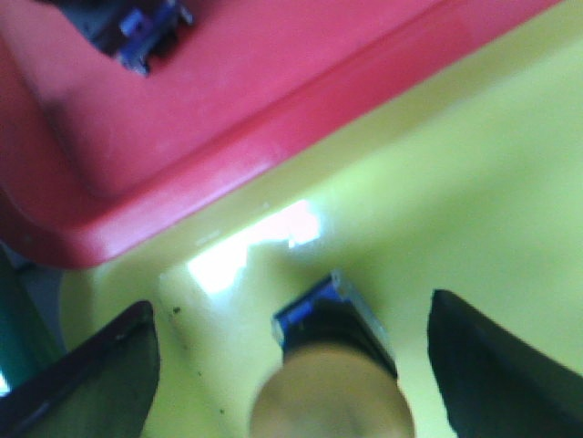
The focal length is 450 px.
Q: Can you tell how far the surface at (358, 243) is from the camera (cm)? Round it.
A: Approx. 17 centimetres.
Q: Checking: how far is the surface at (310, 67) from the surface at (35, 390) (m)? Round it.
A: Approx. 0.14 metres.
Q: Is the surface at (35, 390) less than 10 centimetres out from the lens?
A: Yep.
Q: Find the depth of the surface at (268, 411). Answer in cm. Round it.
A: Approx. 10 centimetres.
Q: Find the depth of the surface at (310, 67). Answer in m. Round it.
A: Approx. 0.17 metres.
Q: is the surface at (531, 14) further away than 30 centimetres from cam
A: Nope.
